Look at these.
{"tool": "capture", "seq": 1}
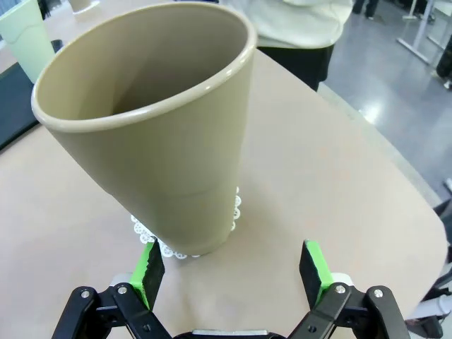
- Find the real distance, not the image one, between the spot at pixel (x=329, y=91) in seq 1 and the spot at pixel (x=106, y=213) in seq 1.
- 174 cm
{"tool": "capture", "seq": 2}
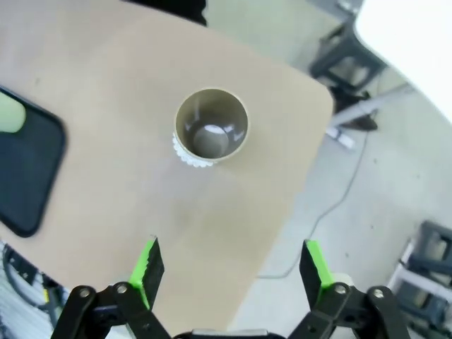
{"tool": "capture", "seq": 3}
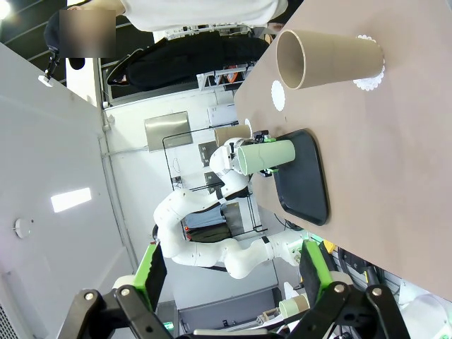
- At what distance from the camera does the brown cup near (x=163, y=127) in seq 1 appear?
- 6 cm
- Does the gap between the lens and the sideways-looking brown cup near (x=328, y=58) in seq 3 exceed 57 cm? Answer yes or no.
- no
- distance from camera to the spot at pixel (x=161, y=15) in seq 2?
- 43 cm
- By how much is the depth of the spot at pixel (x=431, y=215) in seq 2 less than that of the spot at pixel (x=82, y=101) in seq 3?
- 200 cm
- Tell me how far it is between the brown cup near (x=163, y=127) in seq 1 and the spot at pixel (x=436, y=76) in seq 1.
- 290 cm
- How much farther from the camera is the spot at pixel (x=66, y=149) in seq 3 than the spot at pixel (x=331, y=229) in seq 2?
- 144 cm
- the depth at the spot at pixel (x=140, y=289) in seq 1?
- 10 cm
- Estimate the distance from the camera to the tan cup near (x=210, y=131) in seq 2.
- 44 cm
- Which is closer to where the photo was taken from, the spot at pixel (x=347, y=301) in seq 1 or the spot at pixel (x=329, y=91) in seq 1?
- the spot at pixel (x=347, y=301) in seq 1
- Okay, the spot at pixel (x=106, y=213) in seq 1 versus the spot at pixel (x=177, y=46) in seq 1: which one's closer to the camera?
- the spot at pixel (x=177, y=46) in seq 1
